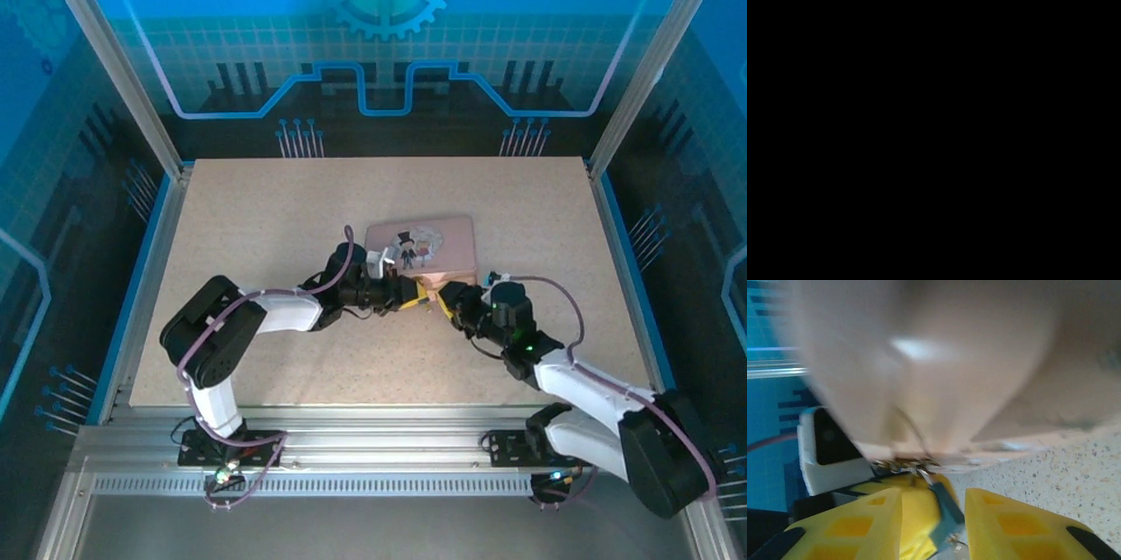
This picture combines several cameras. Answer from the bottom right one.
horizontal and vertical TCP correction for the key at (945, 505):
Right by 0.2 inches, then down by 0.9 inches.
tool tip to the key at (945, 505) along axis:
0.8 inches.
